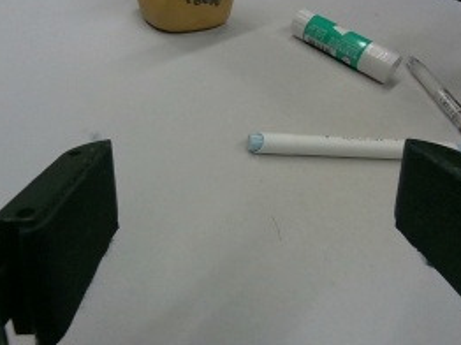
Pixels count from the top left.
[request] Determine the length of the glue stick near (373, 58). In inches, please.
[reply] Around 3.8 inches.
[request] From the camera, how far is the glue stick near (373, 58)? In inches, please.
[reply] Around 12.0 inches.
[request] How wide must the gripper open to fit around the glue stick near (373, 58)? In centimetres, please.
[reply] Around 2.4 centimetres.
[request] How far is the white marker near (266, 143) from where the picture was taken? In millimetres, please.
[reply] Around 225 millimetres.
